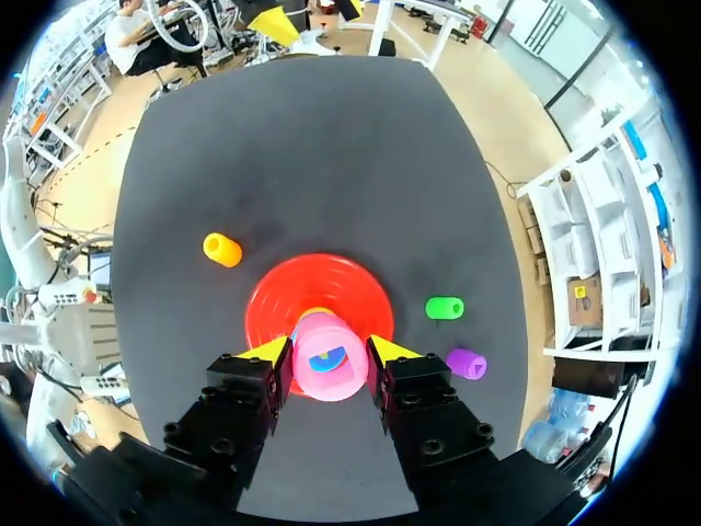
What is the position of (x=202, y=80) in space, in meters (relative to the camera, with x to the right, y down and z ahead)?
(-0.304, -0.395, 0.339)

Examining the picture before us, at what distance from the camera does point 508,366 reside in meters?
0.274

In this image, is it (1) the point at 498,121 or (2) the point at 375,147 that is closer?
(2) the point at 375,147

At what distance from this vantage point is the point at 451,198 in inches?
12.53

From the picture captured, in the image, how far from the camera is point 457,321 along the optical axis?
0.928 feet

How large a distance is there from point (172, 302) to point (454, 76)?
2402 millimetres

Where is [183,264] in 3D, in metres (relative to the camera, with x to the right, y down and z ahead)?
(-0.210, 0.012, 0.267)

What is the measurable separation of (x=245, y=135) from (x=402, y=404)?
0.386m

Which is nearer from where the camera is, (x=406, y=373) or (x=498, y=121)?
(x=406, y=373)

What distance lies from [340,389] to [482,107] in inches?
84.94

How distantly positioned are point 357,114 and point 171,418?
576 millimetres

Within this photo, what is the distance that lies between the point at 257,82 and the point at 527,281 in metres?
1.613

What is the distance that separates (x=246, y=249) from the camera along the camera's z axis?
10.98 inches

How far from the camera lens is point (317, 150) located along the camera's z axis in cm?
31.5

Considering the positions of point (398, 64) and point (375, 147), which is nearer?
point (375, 147)

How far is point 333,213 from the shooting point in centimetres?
29.8

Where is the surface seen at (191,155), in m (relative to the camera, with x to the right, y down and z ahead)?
(-0.241, -0.167, 0.300)

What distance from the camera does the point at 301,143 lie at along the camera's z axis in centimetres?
31.6

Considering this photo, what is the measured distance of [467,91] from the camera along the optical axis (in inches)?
53.85

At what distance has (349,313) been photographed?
252 mm

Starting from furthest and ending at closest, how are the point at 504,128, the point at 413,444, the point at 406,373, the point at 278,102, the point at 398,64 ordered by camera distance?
the point at 504,128 > the point at 398,64 > the point at 278,102 > the point at 406,373 > the point at 413,444

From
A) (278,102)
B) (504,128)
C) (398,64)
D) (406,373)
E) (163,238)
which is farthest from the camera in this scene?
(504,128)

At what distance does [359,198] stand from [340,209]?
0.104 feet
